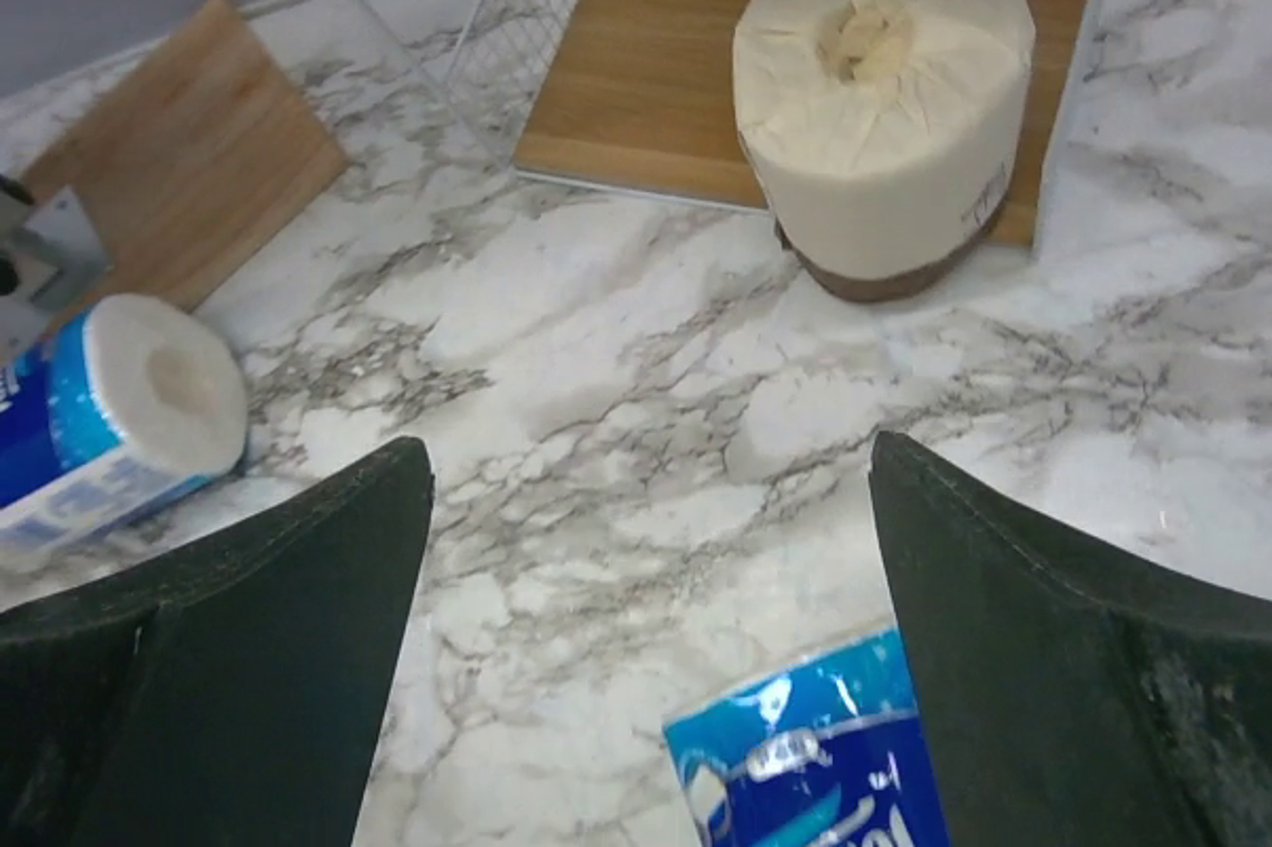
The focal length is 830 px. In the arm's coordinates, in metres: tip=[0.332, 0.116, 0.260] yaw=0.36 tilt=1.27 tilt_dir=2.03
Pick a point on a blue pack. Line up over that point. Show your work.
Blue pack: at (810, 759)
Where the gripper would land: (832, 586)
Offset right in the image: about 0.003 m
Offset up in the image: about -0.061 m
Image right, in the arm's axes = (cos(yaw), sin(yaw)) = (cos(0.36), sin(0.36)) = (0.936, 0.352)
Image up, in the arm's axes = (-sin(yaw), cos(yaw)) = (-0.352, 0.936)
Move = offset right * image right + offset up * image up = 0.003 * (0.936, 0.352) + (-0.061) * (-0.352, 0.936) = (0.024, -0.056) m
Target = tip + move = (0.332, 0.116) + (0.024, -0.056) = (0.356, 0.060) m
Length of the move = sqrt(0.024^2 + (-0.056)^2) = 0.061 m
Lined up before the move (within 0.02 m)? 0.061 >= 0.02, so no
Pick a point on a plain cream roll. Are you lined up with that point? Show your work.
Plain cream roll: at (884, 45)
Where the gripper would land: (832, 586)
Offset right in the image: about 0.049 m
Offset up in the image: about 0.177 m
Image right, in the arm's axes = (cos(yaw), sin(yaw)) = (cos(0.36), sin(0.36)) = (0.936, 0.352)
Image up, in the arm's axes = (-sin(yaw), cos(yaw)) = (-0.352, 0.936)
Move = offset right * image right + offset up * image up = 0.049 * (0.936, 0.352) + 0.177 * (-0.352, 0.936) = (-0.016, 0.183) m
Target = tip + move = (0.332, 0.116) + (-0.016, 0.183) = (0.316, 0.299) m
Length of the move = sqrt((-0.016)^2 + 0.183^2) = 0.184 m
Lined up (within 0.02 m)? 0.184 >= 0.02, so no
